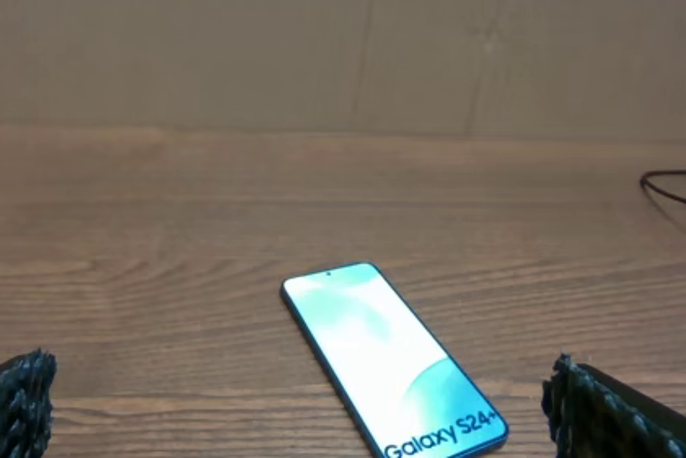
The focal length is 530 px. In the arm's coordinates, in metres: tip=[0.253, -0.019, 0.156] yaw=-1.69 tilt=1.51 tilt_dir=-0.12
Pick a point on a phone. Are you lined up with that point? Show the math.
Phone: at (429, 422)
Spot straight below the gripper: below the picture
Offset right in the picture ~ 0.081 m
Offset up in the picture ~ 0.119 m
Picture right, in the arm's axes = (cos(yaw), sin(yaw)) = (cos(-1.69), sin(-1.69)) = (-0.119, -0.993)
Picture up, in the arm's axes = (-sin(yaw), cos(yaw)) = (0.993, -0.119)
Move = offset right * picture right + offset up * picture up = 0.081 * (-0.119, -0.993) + 0.119 * (0.993, -0.119) = (0.109, -0.095) m
New position = tip + move = (0.253, -0.019) + (0.109, -0.095) = (0.362, -0.114) m
Distance to move = sqrt(0.109**2 + (-0.095)**2) = 0.145 m
Lined up (within 0.02 m)? 0.145 >= 0.02, so no
